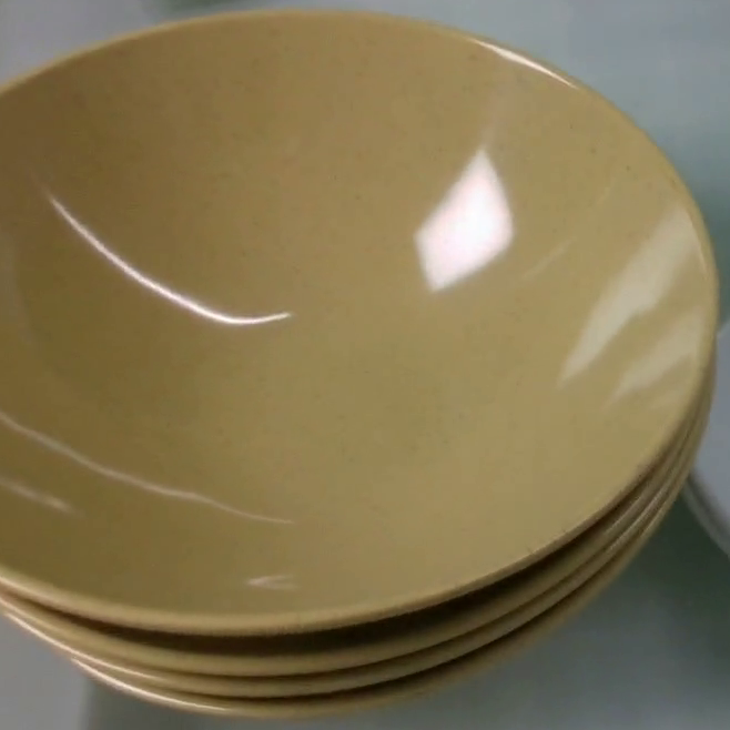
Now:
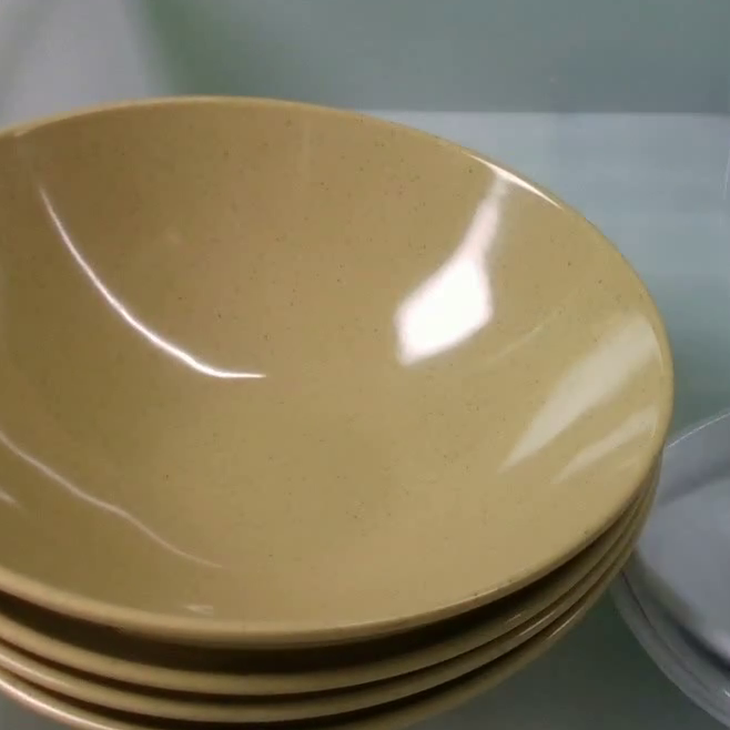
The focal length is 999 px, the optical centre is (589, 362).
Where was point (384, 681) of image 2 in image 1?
[452, 640]
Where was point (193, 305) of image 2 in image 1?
[214, 248]
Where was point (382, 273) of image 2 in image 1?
[401, 185]
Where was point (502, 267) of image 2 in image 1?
[523, 164]
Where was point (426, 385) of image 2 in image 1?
[465, 298]
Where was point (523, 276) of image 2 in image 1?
[548, 171]
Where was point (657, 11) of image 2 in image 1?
out of view
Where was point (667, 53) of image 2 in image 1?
out of view
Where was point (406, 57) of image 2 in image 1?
out of view
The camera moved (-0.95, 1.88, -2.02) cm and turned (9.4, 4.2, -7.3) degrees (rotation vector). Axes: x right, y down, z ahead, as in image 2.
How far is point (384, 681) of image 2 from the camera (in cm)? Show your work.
In image 1: (452, 640)
Lens distortion: small
Corrected for the turn = (452, 640) rotated by (-9.4, -4.2, 7.3) degrees = (318, 805)
Disparity in y = 805 - 681 = 124 px
Pixels from centre = 805 - 362 = 443 px
Depth = (focal length · move down - pixels from centre · move ahead) / disparity = (999 · 1.88 - 443 · (-2.02)) / 124 = (1878.12 - (-894.86)) / 124 = 2772.98 / 124 = 22.4 cm
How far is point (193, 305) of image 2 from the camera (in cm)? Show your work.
In image 1: (214, 248)
Lens distortion: small
Corrected for the turn = (214, 248) rotated by (-9.4, -4.2, 7.3) degrees = (140, 359)
Disparity in y = 359 - 305 = 54 px
Pixels from centre = 359 - 362 = -3 px
Depth = (focal length · move down - pixels from centre · move ahead) / disparity = (999 · 1.88 - (-3) · (-2.02)) / 54 = (1878.12 - 6.06) / 54 = 1872.06 / 54 = 34.7 cm
